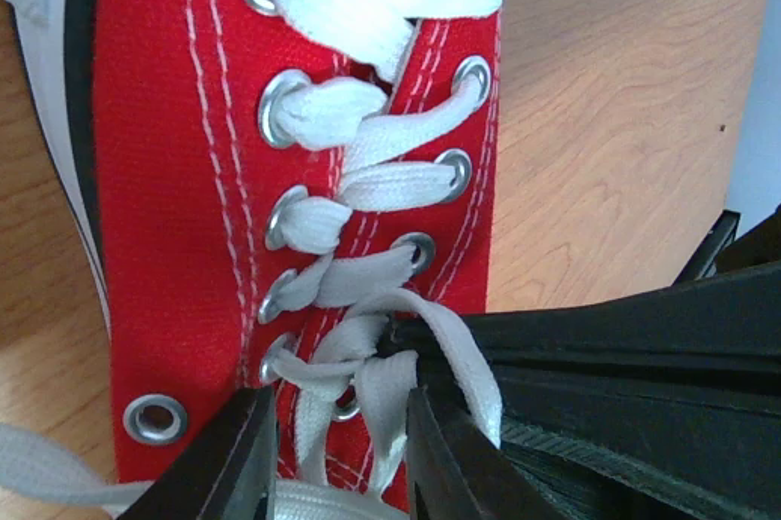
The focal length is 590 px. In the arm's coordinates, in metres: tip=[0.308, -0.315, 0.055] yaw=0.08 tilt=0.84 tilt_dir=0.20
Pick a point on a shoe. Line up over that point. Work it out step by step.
Shoe: at (261, 38)
Where the gripper would land: (313, 406)
Gap right in the image ~ -0.012 m
Gap up in the image ~ 0.060 m
Image right, in the arm's axes = (cos(yaw), sin(yaw)) = (cos(0.08), sin(0.08)) = (0.997, 0.080)
Image up, in the arm's axes = (-sin(yaw), cos(yaw)) = (-0.080, 0.997)
Move = gap right * image right + gap up * image up = -0.012 * (0.997, 0.080) + 0.060 * (-0.080, 0.997) = (-0.017, 0.059) m
Goal = tip + move = (0.308, -0.315) + (-0.017, 0.059) = (0.291, -0.256) m
Length of the move = sqrt((-0.017)**2 + 0.059**2) = 0.061 m
Lined up before moving (within 0.02 m)? 0.061 >= 0.02, so no
